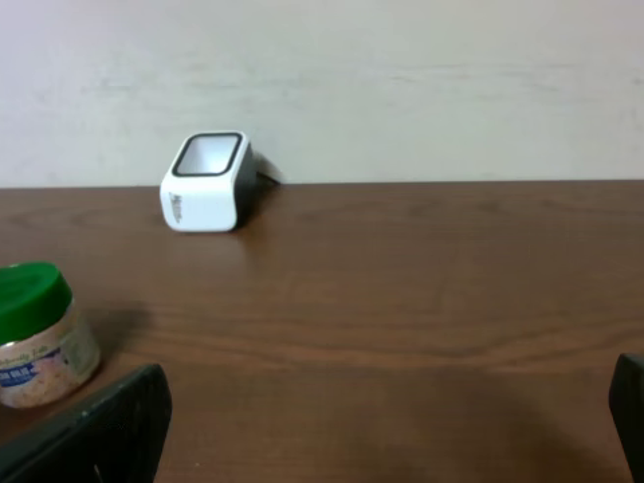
**Question:** quick check: the jar at column 28, row 344 left or right of the tool tip
Use a full sentence.
**Answer:** Relative to the gripper, the jar at column 28, row 344 is on the left.

**Question:** How far ahead along the tool axis is the jar at column 28, row 344 from the TCP? Use a full sentence.
**Answer:** The gripper's remaining advance to be level with the jar at column 28, row 344 is 15.1 centimetres.

